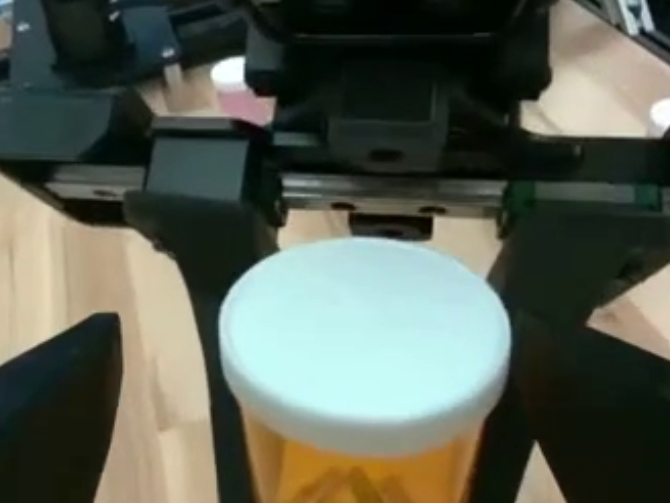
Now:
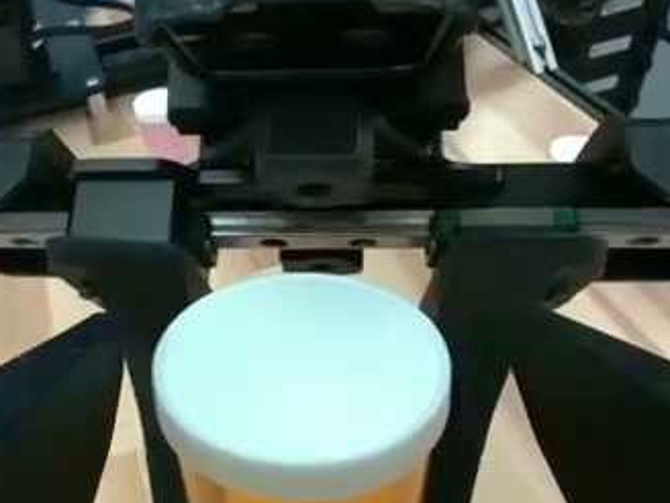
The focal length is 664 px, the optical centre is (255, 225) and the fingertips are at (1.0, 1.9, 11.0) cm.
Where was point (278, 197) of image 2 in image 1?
[349, 161]
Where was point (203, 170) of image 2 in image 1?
[276, 132]
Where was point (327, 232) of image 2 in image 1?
[398, 198]
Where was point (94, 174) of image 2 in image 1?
[171, 132]
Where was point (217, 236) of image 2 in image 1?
[287, 197]
